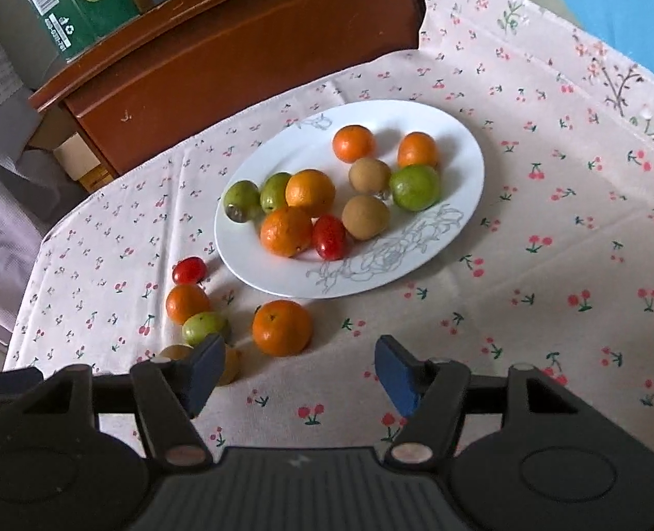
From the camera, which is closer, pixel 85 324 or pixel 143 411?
pixel 143 411

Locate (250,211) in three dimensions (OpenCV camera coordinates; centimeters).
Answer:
(-5.5, -3.9, 27.1)

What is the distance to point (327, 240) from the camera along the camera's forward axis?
233 mm

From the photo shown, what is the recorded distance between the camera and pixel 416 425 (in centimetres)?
6.8

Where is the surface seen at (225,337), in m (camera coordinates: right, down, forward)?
(-0.062, 0.045, 0.230)

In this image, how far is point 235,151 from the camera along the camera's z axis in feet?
1.231

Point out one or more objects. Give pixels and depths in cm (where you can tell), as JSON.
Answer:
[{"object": "cherry tomato", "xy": [188, 270], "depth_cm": 26.9}, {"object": "green fruit", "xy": [203, 327]}, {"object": "white plate", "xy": [458, 132], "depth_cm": 26.3}, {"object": "brown wooden cabinet", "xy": [252, 39], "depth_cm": 35.9}]

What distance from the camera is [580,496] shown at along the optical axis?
42 millimetres

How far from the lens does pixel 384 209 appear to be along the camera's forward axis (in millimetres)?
232

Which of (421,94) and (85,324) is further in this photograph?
(421,94)

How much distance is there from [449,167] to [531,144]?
0.075 m

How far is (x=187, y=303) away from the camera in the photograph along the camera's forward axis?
0.236 meters

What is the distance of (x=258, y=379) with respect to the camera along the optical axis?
21.0 cm

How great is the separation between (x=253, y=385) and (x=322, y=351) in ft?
0.143

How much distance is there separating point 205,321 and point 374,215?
12.1cm

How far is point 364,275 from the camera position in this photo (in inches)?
8.53

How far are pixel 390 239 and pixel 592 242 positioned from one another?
0.126 metres

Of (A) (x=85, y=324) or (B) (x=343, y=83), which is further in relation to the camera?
(B) (x=343, y=83)
